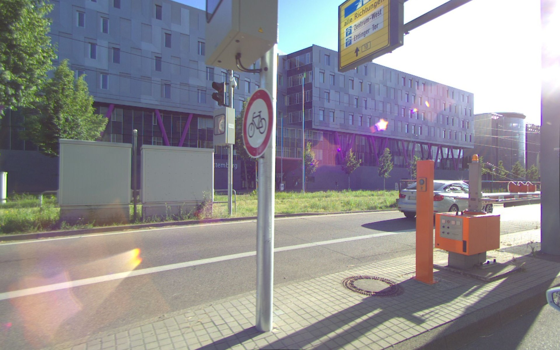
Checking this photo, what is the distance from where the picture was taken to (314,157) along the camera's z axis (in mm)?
51239

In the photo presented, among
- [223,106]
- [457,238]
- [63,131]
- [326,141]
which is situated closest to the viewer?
[457,238]

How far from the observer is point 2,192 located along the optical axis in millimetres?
14683

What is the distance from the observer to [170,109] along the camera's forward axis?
44.2m

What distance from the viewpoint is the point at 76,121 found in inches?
638

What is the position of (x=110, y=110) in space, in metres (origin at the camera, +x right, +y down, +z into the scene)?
(-24.43, -9.08, 40.93)

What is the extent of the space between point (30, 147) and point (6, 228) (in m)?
40.3

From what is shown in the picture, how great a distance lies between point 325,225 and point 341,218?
6.14 ft

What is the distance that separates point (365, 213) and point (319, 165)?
155ft

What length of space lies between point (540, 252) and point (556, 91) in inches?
120

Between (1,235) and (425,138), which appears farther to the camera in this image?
(425,138)

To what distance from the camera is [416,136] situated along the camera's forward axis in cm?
7443

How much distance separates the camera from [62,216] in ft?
24.7

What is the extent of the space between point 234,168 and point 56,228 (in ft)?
139

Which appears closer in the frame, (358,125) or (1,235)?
(1,235)

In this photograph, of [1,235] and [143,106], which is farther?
[143,106]

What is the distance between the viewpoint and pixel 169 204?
885cm

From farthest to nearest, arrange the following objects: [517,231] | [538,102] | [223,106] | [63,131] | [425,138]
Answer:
[425,138] > [63,131] > [223,106] > [517,231] > [538,102]

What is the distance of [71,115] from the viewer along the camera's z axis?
16430mm

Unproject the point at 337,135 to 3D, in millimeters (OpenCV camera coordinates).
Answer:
(11841, -8552, 61458)

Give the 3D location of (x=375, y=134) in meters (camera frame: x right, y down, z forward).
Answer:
(22.12, -9.68, 68.09)

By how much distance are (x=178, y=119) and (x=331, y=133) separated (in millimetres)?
31130

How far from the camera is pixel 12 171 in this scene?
34.6 metres
